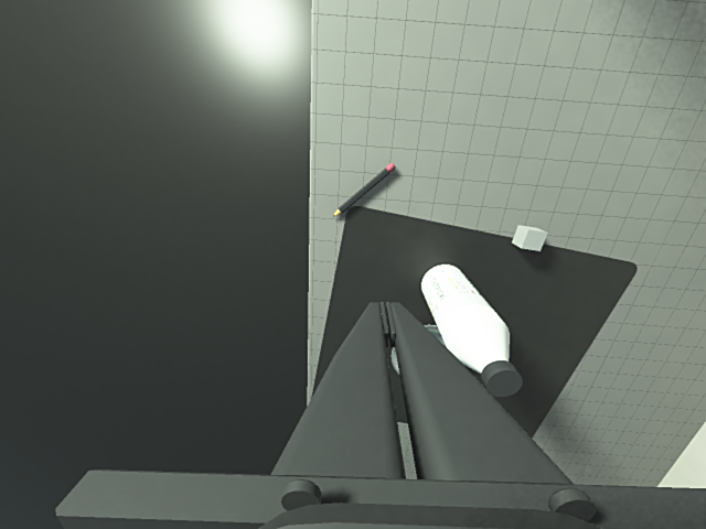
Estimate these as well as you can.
Question: I'd like the distance from the camera to the block at [530, 238].
1) 37 centimeters
2) 158 centimeters
3) 18 centimeters
4) 76 centimeters
Answer: 1) 37 centimeters

Question: How far does the camera sit from the bottle at [471, 328]?
1) 47 centimeters
2) 28 centimeters
Answer: 2) 28 centimeters

Question: From the camera's point of view, is the spot at pixel [211, 343] or the pencil at [365, 189] farther away?
1) the spot at pixel [211, 343]
2) the pencil at [365, 189]
Answer: 1) the spot at pixel [211, 343]

Question: Quick sanity check: the spot at pixel [568, 202] more than 23 centimeters out from the camera?
1) Yes
2) No
Answer: 1) Yes

